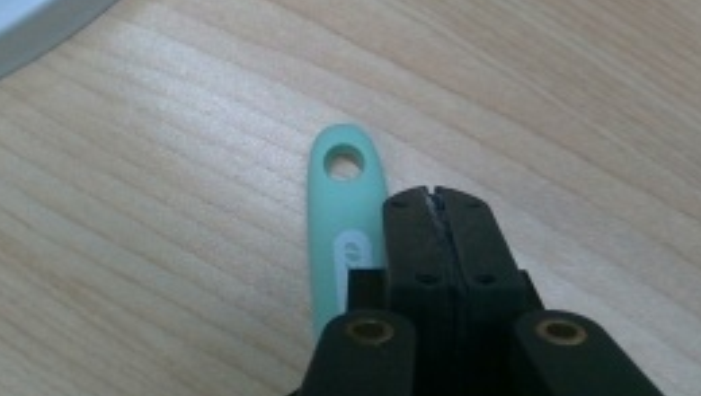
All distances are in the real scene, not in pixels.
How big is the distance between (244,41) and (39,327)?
0.234ft

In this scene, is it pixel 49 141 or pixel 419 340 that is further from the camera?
pixel 49 141

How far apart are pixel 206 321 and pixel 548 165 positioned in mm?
77

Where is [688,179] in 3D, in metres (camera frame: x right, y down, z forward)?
(0.072, -0.004, 0.120)

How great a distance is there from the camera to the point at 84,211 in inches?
4.79

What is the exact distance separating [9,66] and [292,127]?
0.200 feet

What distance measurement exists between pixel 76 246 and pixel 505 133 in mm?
91

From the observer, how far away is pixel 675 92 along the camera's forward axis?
125 millimetres

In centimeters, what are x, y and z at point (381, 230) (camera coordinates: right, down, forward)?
(0.5, 0.5, 9.6)

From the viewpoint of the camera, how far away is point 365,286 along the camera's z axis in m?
0.085

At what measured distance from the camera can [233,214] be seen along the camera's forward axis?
121 mm

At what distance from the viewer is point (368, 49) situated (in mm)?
129

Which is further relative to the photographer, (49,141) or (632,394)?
(49,141)

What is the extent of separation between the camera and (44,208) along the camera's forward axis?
0.122 metres

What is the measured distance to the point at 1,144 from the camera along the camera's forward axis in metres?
0.125

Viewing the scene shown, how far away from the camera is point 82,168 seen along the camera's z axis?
0.406 ft

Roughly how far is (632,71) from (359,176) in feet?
0.215

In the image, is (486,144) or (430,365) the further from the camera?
(486,144)

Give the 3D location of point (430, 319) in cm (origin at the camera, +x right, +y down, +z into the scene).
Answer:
(1.0, 1.6, 7.5)

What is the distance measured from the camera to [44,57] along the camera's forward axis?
5.10 inches

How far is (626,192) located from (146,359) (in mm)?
103
